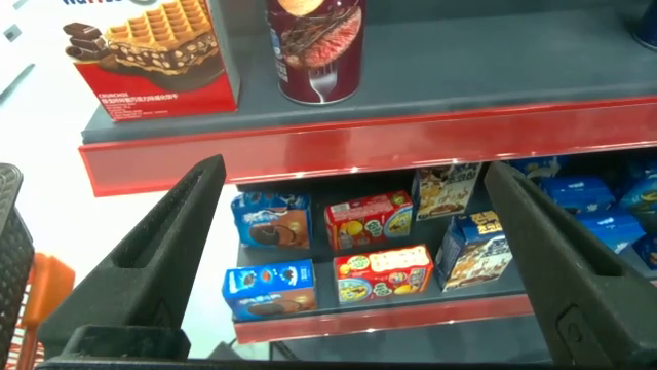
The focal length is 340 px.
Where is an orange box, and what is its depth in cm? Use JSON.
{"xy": [380, 273], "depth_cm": 47.6}
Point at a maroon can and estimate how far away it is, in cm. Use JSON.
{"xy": [318, 26], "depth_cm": 20.6}
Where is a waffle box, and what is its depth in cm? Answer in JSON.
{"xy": [145, 46], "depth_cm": 20.3}
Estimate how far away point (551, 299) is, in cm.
8.8
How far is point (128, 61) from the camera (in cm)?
20.9
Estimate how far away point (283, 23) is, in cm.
20.7
